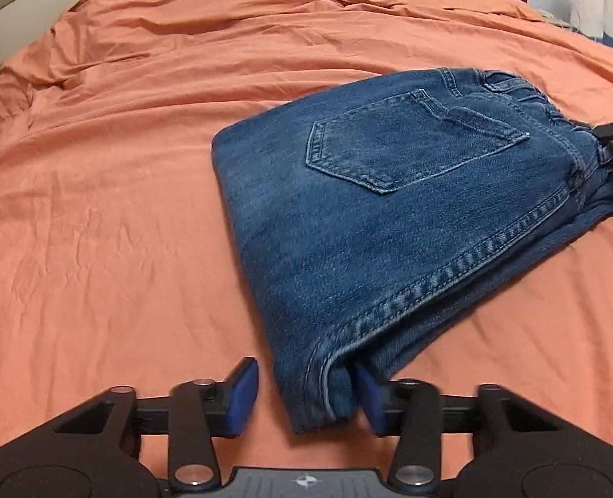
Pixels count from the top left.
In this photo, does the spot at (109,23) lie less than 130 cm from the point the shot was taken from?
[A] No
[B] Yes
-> [B]
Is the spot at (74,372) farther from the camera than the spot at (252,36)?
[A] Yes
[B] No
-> [B]
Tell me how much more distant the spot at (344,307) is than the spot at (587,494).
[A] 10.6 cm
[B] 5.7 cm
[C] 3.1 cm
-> [A]
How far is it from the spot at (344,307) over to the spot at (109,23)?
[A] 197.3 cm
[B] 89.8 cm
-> [B]
